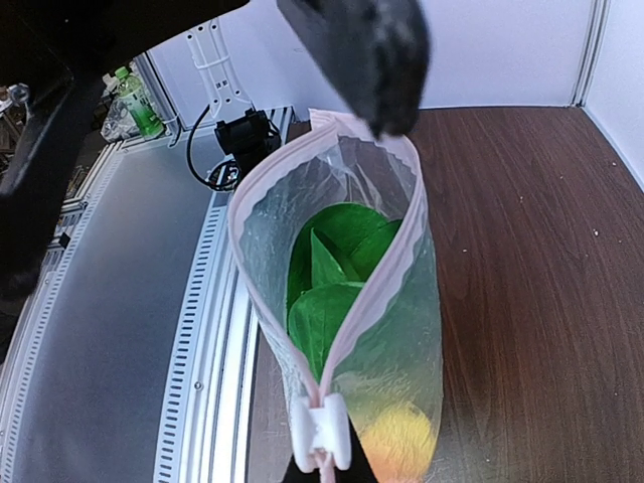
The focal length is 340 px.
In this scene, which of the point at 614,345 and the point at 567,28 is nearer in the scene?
the point at 614,345

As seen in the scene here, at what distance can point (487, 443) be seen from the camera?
303 mm

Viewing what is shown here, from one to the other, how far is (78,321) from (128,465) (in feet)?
0.922

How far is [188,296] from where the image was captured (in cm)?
48.5

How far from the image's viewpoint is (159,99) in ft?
2.291

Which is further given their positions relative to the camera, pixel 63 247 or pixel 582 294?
pixel 63 247

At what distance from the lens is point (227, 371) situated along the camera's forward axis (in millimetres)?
405

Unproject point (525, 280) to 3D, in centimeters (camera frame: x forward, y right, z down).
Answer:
(41.0, 27.1, 5.6)

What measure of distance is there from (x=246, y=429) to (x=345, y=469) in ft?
1.186

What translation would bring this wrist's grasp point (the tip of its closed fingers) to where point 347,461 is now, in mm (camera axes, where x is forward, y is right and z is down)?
(-29, 3, -7)

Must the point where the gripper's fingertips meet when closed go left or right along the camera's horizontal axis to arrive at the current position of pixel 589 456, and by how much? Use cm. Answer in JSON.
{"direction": "right", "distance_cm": 30.3}

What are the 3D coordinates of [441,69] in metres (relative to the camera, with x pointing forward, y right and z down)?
(0.637, 0.242, -0.359)

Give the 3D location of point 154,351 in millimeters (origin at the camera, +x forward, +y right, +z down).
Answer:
(435, -251, 163)

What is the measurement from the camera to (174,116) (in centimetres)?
74.6

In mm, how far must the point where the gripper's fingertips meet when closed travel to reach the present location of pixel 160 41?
123

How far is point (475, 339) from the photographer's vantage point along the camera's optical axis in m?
0.379

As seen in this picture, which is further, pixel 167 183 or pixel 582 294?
pixel 167 183

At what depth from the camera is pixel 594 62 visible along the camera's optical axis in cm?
54.9

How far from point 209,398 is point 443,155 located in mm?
538

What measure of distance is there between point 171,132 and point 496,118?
76.2 cm

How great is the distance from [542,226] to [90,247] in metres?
0.837

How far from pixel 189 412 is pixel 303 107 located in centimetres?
65.7

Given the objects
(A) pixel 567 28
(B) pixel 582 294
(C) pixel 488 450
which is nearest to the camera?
(C) pixel 488 450

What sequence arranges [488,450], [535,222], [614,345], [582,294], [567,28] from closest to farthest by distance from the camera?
[488,450], [614,345], [582,294], [535,222], [567,28]

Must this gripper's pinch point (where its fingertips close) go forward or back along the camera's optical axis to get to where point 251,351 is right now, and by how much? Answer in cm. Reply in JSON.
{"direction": "forward", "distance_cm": 32.6}

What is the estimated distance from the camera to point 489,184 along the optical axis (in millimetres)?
519

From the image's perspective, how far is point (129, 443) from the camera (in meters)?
0.355
